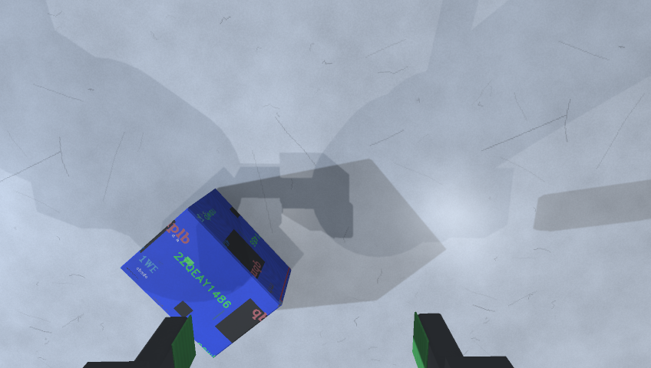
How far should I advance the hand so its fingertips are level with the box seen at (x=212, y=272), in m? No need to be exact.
0.04 meters
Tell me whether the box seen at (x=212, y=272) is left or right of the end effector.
Left
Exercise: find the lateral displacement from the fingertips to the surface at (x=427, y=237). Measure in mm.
76 millimeters to the right
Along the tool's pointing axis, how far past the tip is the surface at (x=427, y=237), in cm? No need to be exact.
8 centimeters
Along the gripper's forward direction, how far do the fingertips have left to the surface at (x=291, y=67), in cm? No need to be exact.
8 centimeters
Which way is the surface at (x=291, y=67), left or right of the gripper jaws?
Left
